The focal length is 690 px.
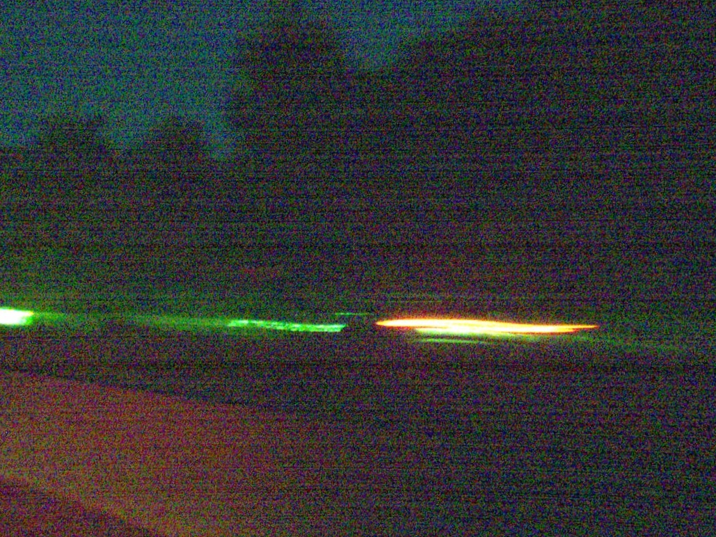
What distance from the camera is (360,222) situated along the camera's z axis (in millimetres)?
34394

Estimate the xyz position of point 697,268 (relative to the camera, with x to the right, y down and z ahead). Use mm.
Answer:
(10900, 10, 23729)

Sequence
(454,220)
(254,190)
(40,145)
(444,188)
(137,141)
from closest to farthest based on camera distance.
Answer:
(454,220) → (444,188) → (254,190) → (137,141) → (40,145)

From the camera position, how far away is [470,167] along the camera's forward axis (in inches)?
1245

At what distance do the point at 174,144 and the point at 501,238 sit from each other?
26893mm

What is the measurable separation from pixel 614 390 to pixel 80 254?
49.8m

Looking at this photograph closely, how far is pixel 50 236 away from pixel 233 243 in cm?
1763

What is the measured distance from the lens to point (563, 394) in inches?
120

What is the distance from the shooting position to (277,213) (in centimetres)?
4046

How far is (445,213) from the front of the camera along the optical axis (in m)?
32.4

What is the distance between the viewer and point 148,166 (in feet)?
149

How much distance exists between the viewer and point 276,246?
37.3 metres

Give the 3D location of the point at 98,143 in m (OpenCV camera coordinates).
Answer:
(-22.48, -10.53, 58.22)

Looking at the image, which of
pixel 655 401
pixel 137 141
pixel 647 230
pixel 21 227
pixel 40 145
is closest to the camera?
pixel 655 401

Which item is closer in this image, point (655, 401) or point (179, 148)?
point (655, 401)

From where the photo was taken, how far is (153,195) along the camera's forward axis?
45880mm

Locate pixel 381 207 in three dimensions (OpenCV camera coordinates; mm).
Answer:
(1083, -2913, 34548)

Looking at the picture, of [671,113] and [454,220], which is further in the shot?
[454,220]

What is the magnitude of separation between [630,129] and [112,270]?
3309 centimetres

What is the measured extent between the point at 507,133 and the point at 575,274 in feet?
29.2

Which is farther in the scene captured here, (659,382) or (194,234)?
(194,234)

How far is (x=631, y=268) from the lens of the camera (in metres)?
23.7

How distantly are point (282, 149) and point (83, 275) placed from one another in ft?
60.1
